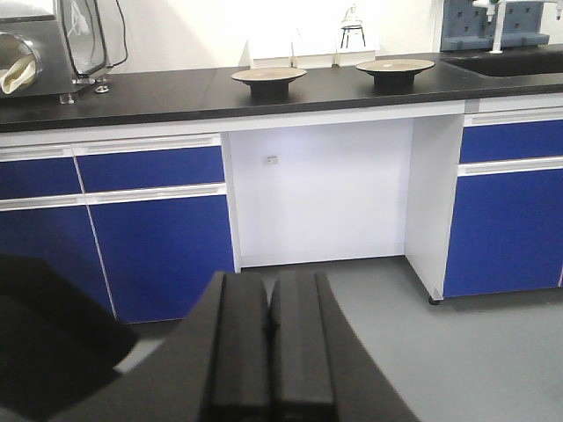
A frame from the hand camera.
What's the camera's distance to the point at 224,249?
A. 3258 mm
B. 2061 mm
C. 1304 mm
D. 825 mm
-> C. 1304 mm
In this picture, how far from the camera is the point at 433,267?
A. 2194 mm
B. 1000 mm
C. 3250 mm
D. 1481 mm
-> D. 1481 mm
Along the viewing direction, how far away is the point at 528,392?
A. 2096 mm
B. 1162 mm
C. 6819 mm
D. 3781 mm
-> B. 1162 mm
